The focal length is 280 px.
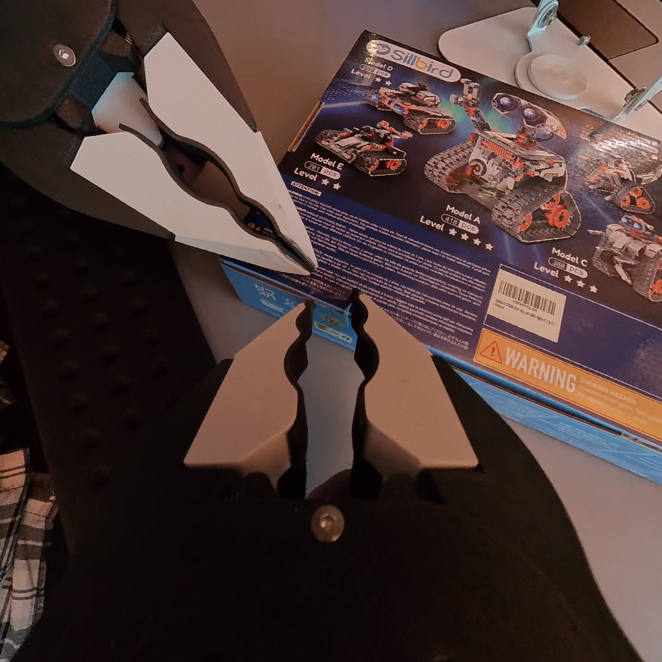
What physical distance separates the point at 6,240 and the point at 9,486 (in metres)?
0.180

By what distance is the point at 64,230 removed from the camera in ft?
0.616

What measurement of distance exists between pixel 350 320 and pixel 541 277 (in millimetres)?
114

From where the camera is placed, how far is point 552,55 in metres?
0.292

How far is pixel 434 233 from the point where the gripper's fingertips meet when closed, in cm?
7.5

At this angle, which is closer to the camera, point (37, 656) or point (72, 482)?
point (37, 656)

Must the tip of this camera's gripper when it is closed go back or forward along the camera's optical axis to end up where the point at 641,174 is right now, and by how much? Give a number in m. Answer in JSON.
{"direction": "forward", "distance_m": 0.036}

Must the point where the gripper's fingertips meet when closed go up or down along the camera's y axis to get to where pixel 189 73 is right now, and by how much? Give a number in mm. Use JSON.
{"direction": "up", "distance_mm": 84}

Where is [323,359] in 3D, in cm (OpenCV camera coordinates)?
(-0.5, 2.0, 19.7)

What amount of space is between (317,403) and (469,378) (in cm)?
9.5

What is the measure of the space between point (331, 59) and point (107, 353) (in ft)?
1.121

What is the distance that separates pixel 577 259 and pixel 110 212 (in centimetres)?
24.3

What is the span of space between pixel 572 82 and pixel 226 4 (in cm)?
36.9

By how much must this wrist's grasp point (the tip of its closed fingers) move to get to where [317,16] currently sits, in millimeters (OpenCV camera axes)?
(-15, -325, 148)

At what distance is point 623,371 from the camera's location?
14.7 centimetres

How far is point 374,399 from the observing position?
7.9 centimetres

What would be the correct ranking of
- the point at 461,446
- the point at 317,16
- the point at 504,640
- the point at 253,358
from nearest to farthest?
1. the point at 504,640
2. the point at 461,446
3. the point at 253,358
4. the point at 317,16

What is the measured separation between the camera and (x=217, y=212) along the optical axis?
0.403 ft

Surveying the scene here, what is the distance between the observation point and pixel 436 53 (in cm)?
30.0

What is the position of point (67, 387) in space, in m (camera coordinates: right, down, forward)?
(-0.152, 0.033, 0.160)

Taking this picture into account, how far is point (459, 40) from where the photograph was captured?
0.304m

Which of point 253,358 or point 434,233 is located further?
point 434,233

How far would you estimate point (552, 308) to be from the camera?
0.155 meters

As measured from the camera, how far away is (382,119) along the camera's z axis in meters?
0.187

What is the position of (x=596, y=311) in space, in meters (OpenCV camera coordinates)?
(0.149, -0.011, 0.156)

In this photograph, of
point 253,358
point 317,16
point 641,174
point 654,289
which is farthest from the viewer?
point 317,16

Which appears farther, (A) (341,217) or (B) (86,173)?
(A) (341,217)
